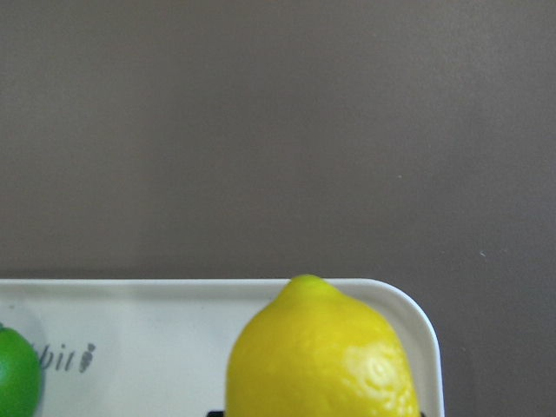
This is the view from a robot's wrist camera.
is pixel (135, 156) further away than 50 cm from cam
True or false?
false

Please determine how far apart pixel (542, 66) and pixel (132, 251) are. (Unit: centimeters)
25.5

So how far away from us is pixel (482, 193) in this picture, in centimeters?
20.9

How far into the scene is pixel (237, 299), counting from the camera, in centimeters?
22.5

